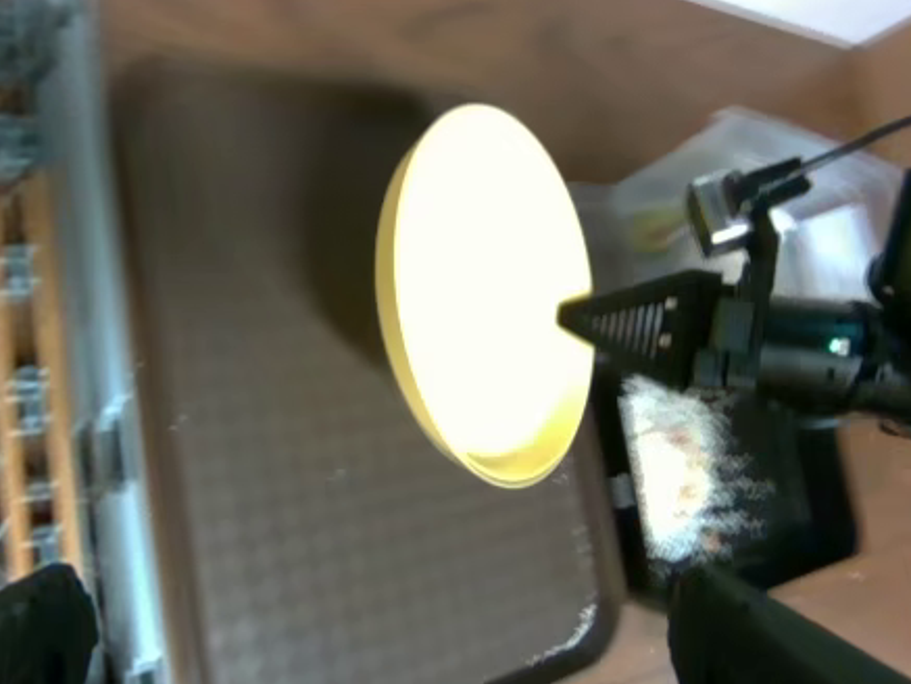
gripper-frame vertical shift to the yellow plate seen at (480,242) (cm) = down 3
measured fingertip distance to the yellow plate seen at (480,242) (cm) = 28
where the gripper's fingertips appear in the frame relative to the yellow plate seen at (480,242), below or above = below
